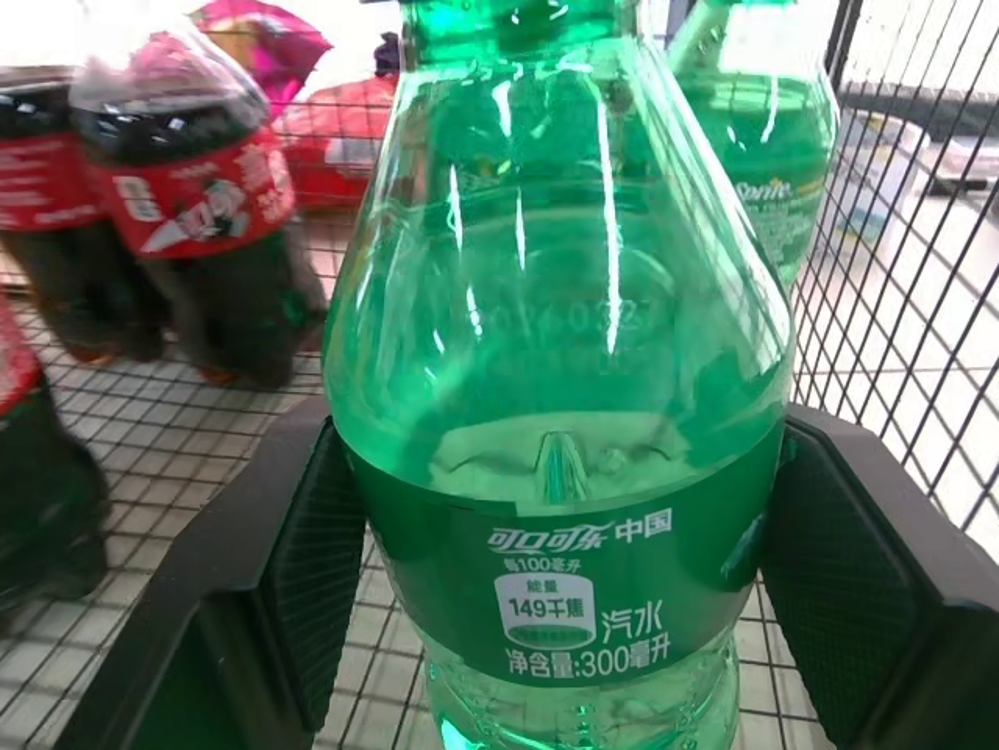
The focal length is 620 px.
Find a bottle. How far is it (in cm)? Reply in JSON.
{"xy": [595, 507], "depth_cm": 6.2}
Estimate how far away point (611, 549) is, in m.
0.065
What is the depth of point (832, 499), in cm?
7.0
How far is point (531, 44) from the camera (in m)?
0.066
